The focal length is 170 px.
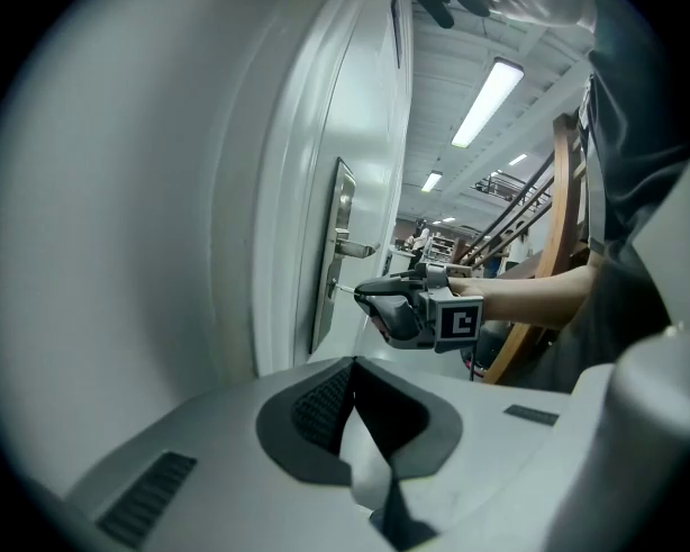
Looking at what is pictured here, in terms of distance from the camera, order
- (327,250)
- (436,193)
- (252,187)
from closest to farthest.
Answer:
(252,187), (327,250), (436,193)

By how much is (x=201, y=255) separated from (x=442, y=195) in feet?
15.613

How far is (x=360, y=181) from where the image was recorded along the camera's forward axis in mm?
344

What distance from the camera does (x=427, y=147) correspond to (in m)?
2.132

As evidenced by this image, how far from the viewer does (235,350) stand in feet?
0.318

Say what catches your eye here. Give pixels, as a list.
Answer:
- thin metal key (344,289)

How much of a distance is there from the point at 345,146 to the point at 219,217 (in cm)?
23.5

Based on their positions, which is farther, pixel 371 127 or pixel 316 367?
pixel 371 127

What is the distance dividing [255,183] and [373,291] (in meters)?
0.222

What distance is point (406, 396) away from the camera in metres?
0.061

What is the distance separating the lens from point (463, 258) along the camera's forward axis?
268.3cm

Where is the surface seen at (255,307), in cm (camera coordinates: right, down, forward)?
(-5.2, 1.8, 9.1)

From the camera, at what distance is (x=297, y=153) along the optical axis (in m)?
0.101

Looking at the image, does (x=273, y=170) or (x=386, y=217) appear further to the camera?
(x=386, y=217)

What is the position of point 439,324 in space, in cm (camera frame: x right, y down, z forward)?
(10.9, 5.6, 17.7)

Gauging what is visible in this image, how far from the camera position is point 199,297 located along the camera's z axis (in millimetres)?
79

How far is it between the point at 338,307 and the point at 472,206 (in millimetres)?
4672

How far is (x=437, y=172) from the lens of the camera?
2.299 meters
